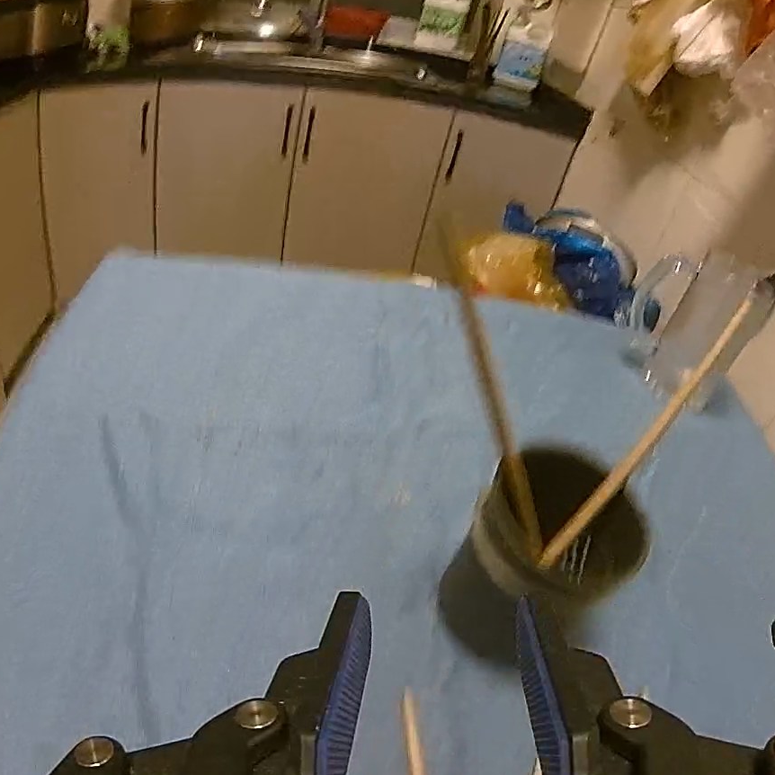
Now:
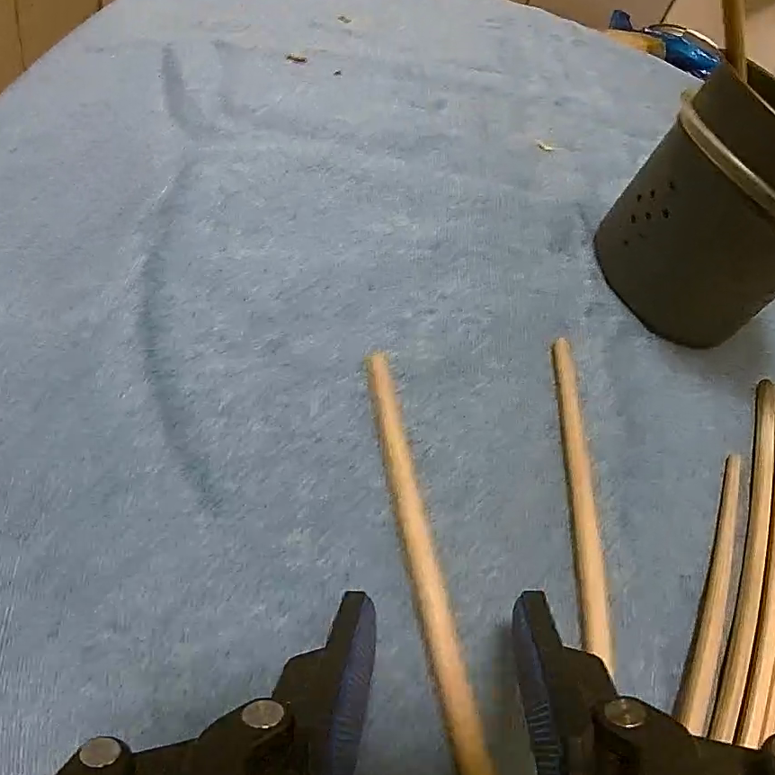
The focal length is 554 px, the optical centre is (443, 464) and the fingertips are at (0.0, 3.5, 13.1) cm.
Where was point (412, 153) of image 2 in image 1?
[296, 543]
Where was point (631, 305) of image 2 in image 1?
[465, 640]
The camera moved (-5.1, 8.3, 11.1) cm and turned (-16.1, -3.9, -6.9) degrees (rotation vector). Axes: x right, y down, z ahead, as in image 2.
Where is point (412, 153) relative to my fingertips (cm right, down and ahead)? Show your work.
In image 1: (296, 543)
Lens distortion: too large to triangulate
Estimated depth ≈ 21.9 cm
Right of the camera ≈ -1.4 cm
Down from the camera ≈ -13.9 cm
Offset = (right, down, depth) - fingertips = (-1.4, -13.9, 21.9) - (0.0, 3.5, 13.1) = (-1.4, -17.4, 8.8) cm
Would the fingertips close on that exact spot? no
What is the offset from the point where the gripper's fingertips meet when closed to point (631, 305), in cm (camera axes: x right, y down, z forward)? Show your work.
In image 1: (465, 640)
Lens distortion: too large to triangulate
Estimated depth ≈ 20.6 cm
Right of the camera ≈ 7.5 cm
Down from the camera ≈ -6.4 cm
Offset = (right, down, depth) - fingertips = (7.5, -6.4, 20.6) - (0.0, 3.5, 13.1) = (7.5, -9.9, 7.5) cm
Would the fingertips close on that exact spot? no
